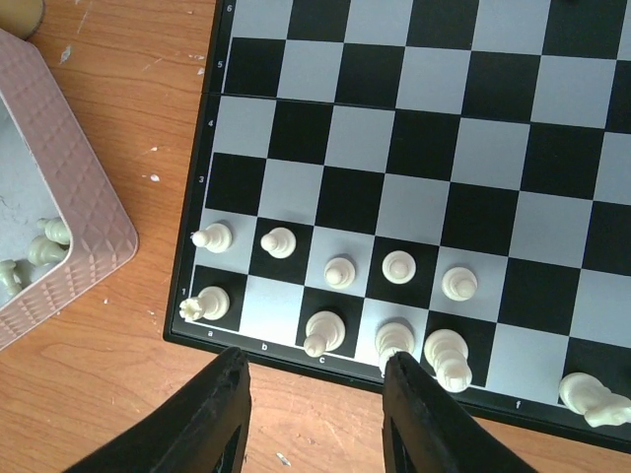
Point <289, 296> is at a depth of twenty centimetres.
Point <554, 443> has a depth from the camera of nineteen centimetres.
The range from the camera to the board at <424, 148> is nineteen centimetres.
The distance between the lens and point <304, 113> is twenty centimetres.
The range from the camera to point <393, 168> is nineteen centimetres.
